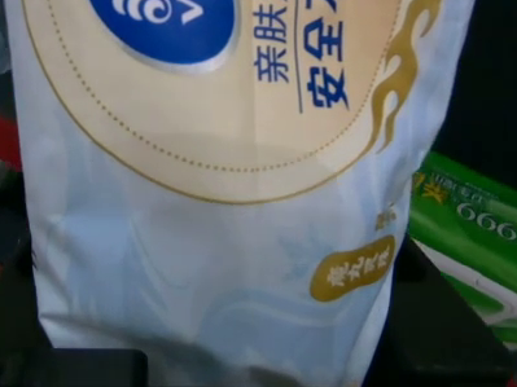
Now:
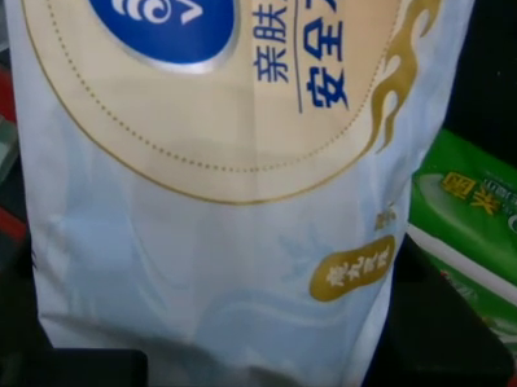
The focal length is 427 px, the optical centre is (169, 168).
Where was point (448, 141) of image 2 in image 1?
hidden
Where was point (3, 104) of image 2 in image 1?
out of view
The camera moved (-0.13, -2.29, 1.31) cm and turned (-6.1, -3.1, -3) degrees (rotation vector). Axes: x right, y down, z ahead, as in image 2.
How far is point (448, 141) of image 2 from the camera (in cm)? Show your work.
Same point in image 1: hidden, so can't triangulate
Depth ~ 26.2 cm
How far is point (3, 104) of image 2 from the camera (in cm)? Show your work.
Same point in image 1: out of view, so can't triangulate
Depth ~ 38.9 cm
